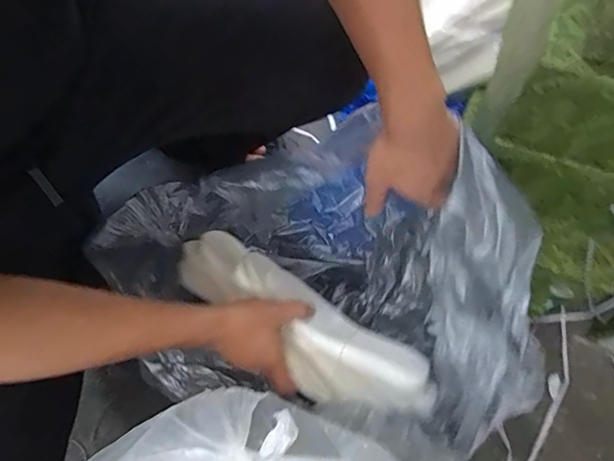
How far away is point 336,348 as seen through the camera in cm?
53.6

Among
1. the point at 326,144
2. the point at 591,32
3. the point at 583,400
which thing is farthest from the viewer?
the point at 583,400

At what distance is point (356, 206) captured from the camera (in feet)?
2.441

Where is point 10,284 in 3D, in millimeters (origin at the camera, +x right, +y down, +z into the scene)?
(-240, 44, 373)

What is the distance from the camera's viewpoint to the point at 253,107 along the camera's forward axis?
1.958 feet

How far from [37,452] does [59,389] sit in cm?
7.7

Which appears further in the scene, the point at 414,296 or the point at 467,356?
the point at 414,296

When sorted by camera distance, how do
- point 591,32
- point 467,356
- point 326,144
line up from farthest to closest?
point 326,144
point 467,356
point 591,32

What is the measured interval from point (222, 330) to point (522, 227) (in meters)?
0.317

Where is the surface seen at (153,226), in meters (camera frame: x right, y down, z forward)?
(-0.205, -0.006, 0.613)

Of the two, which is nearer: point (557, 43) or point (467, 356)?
point (557, 43)

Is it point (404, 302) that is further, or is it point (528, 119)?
point (404, 302)

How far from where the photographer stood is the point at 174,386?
1.823 ft

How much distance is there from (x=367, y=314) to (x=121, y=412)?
1.336 ft

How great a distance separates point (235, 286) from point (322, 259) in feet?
0.600

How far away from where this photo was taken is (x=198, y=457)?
36.2 centimetres

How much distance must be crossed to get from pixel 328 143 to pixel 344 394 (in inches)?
12.67

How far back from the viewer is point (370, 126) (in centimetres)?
60.2

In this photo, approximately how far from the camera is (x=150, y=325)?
17.12 inches

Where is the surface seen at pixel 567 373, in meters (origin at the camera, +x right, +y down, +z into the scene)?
(0.399, 0.219, 0.706)

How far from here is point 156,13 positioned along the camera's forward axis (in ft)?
1.824

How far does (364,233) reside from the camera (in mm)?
733

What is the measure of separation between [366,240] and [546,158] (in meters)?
0.313
